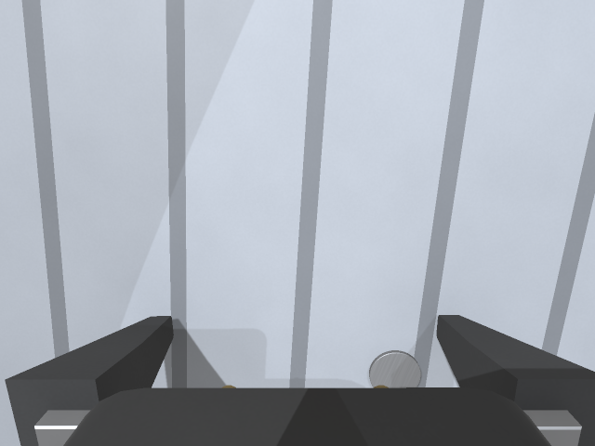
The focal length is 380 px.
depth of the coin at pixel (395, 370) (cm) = 14.6
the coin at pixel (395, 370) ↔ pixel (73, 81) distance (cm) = 15.6
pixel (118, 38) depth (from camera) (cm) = 12.5
